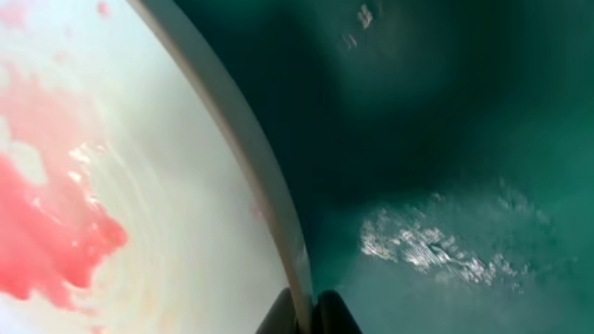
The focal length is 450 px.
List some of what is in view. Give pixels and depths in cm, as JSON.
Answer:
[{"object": "teal tray floor", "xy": [465, 247], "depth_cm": 11.3}, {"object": "smeared plate", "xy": [21, 179], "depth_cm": 13.5}]

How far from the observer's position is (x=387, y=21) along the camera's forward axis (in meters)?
0.099

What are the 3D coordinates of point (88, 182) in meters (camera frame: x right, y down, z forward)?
(-0.058, 0.004, 0.126)

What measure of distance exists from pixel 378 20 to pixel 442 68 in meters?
0.018

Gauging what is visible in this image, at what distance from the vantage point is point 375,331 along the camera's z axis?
0.132 metres

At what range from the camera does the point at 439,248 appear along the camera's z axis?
0.115 m

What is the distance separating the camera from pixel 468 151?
0.342ft

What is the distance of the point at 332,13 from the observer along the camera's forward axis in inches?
4.00

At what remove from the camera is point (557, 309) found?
0.112 meters

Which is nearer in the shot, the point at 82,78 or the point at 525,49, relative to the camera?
the point at 525,49

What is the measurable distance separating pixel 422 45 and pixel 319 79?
2.5cm

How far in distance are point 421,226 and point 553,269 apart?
0.108 feet

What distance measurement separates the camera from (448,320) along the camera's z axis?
0.404ft

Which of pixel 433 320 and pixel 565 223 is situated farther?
pixel 433 320

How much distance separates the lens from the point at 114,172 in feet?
0.398

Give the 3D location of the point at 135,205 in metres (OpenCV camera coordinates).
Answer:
(-0.043, 0.010, 0.122)
